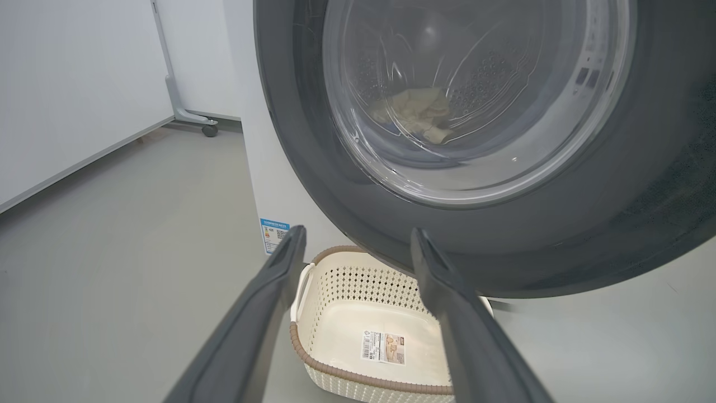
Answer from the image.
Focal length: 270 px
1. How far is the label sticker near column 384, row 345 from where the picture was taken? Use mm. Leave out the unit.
503
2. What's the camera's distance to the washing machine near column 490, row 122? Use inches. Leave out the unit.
15.3
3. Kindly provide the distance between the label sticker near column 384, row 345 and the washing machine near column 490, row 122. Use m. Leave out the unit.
0.424
